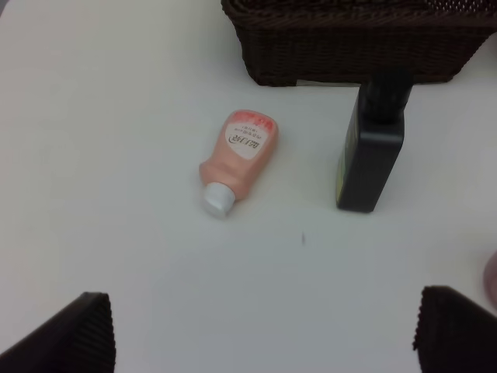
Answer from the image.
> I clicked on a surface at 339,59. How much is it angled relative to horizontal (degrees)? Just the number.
82
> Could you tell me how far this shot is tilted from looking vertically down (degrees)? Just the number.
35
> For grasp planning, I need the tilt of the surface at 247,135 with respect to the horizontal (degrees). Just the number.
1
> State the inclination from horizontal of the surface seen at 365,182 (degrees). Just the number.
87
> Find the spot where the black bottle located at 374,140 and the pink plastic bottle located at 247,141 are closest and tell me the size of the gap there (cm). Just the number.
6.2
